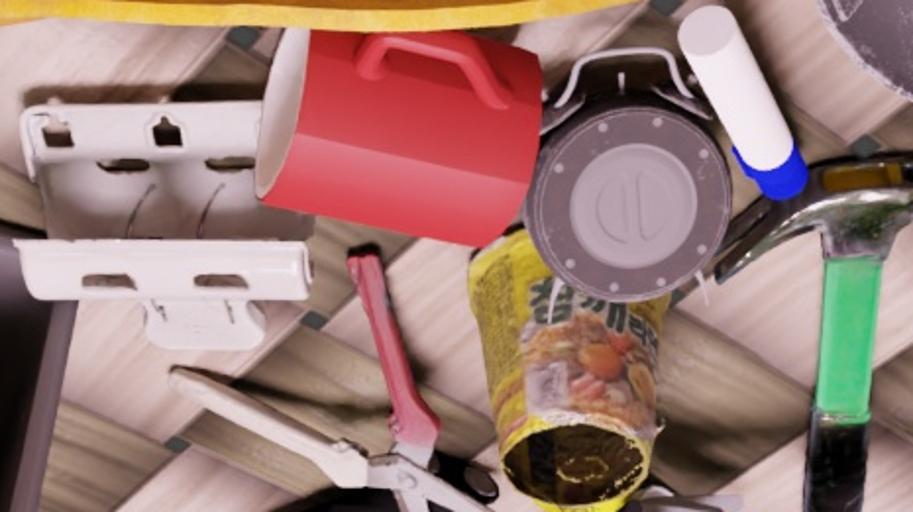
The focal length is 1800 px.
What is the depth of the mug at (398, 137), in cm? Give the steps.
Edges: (258, 137), (539, 137)
Actual size across the view ≈ 11.3 cm
Apparent size = 539 - 258 = 281 px
Depth = focal length × actual size / apparent size = 1800 × 11.3 / 281 = 72.4 cm
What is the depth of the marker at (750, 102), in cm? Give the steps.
Edges: (695, 7), (794, 196)
Actual size across the view ≈ 8.9 cm
Apparent size = √((794 - 695)² + (196 - 7)²) = 213 px
Depth = focal length × actual size / apparent size = 1800 × 8.9 / 213 = 75.2 cm
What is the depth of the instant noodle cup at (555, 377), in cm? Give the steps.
Edges: (527, 232), (527, 497)
Actual size across the view ≈ 12.4 cm
Apparent size = 497 - 232 = 265 px
Depth = focal length × actual size / apparent size = 1800 × 12.4 / 265 = 84.2 cm
